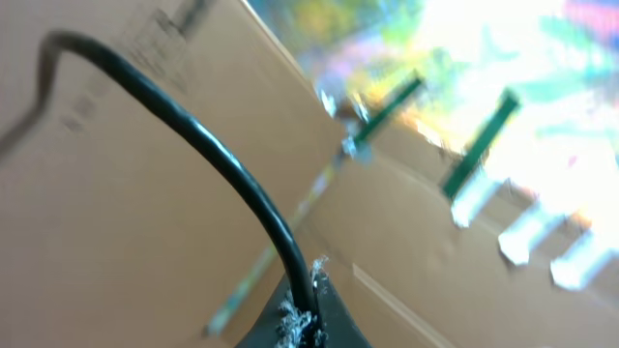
Operator: distance from camera to point [101, 103]? A rough figure will do.
Robot: About 0.35m from the camera.
Operator: Compute the depth of point [567, 260] in camera coordinates. A rough figure will do.
Robot: Roughly 0.74m.
Operator: quick q: point [584, 198] farther from cam than point [200, 188]?
Robot: Yes.
Operator: Checking: how far is point [338, 205] from point [584, 198]? A rough figure will do.
Robot: It's about 0.61m.
Operator: Where along the depth axis is point [205, 255], counting from the camera? A rough figure will do.
Robot: About 0.71m from the camera.
